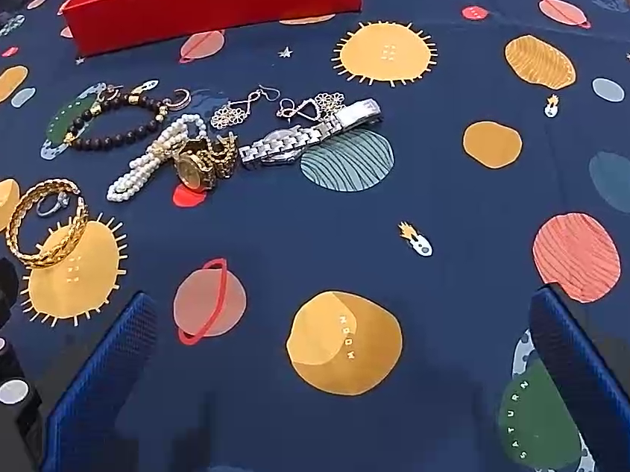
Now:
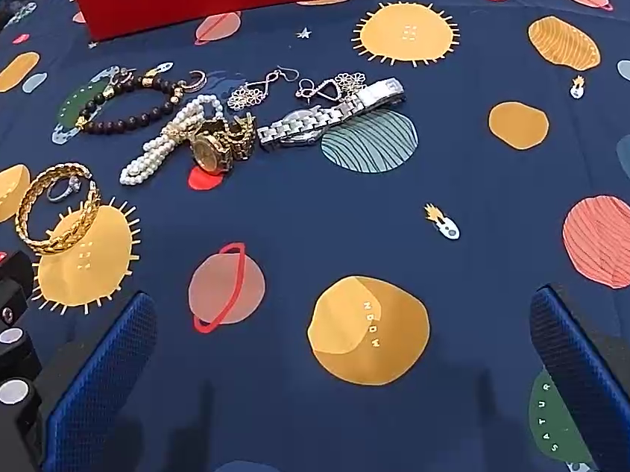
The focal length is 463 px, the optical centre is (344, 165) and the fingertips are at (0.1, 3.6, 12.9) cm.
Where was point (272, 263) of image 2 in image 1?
[253, 279]
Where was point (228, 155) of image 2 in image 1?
[211, 173]
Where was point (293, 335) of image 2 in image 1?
[273, 346]
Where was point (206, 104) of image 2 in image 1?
[190, 123]
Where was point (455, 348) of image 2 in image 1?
[433, 359]
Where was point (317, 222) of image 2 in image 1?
[296, 239]
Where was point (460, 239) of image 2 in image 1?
[433, 256]
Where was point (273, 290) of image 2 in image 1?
[253, 304]
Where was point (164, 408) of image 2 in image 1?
[151, 418]
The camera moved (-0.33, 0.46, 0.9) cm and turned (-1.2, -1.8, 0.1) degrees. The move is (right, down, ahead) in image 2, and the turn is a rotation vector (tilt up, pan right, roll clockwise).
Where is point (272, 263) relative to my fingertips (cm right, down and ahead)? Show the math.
Same point in image 1: (253, 279)
Lens distortion: small
Without the rotation = (253, 279) rotated by (1.2, 1.8, -0.1) degrees = (269, 268)
Shift in y = 268 - 263 = 5 px, too small to triangulate
Depth by eye: about 19.7 cm
Right of the camera = (x - centre x) * depth / focal length = (272 - 344) * 19.7 / 463 = -3.1 cm
Down from the camera = (y - centre y) * depth / focal length = (263 - 165) * 19.7 / 463 = 4.2 cm
From the fingertips = (right, down, depth) - fingertips = (-3.1, 4.2, 19.7) - (0.1, 3.6, 12.9) = (-3.2, 0.6, 6.8) cm
Would the fingertips close on that exact spot? no
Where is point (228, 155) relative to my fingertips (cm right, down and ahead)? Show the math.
Same point in image 1: (211, 173)
Lens distortion: small
Without the rotation = (211, 173) rotated by (1.2, 1.8, -0.1) degrees = (227, 163)
Shift in y = 163 - 155 = 8 px, too small to triangulate
Depth by eye: about 22.7 cm
Right of the camera = (x - centre x) * depth / focal length = (228 - 344) * 22.7 / 463 = -5.7 cm
Down from the camera = (y - centre y) * depth / focal length = (155 - 165) * 22.7 / 463 = -0.5 cm
From the fingertips = (right, down, depth) - fingertips = (-5.7, -0.5, 22.7) - (0.1, 3.6, 12.9) = (-5.8, -4.1, 9.8) cm
Would the fingertips close on that exact spot? no
